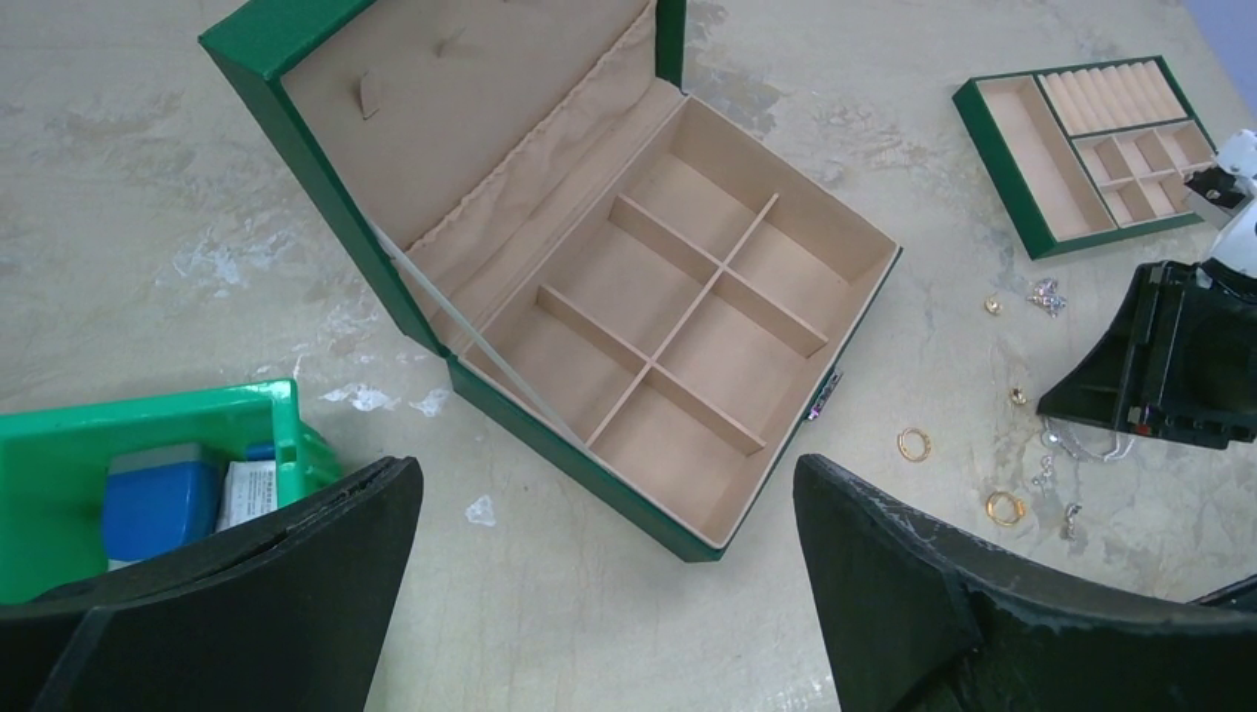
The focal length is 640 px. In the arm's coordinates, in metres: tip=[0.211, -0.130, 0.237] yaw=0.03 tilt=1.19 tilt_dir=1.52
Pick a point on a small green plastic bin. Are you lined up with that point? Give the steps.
Small green plastic bin: at (62, 444)
Where the gripper would land if lowered vertically: (548, 543)
Gap right in the picture ≈ -0.213 m
Gap up in the picture ≈ 0.032 m
Picture right, in the arm's axes = (cos(yaw), sin(yaw)) = (cos(0.03), sin(0.03)) = (1.000, 0.030)
Picture up, in the arm's axes = (-sin(yaw), cos(yaw)) = (-0.030, 1.000)
Move = gap right · picture right + gap up · picture up = -0.213 · (1.000, 0.030) + 0.032 · (-0.030, 1.000) = (-0.214, 0.026) m
Goal = tip + move = (0.211, -0.130) + (-0.214, 0.026) = (-0.003, -0.104) m
Length of the move = √((-0.214)² + 0.026²) = 0.216 m
Lined up (within 0.02 m)? 0.216 ≥ 0.02, so no
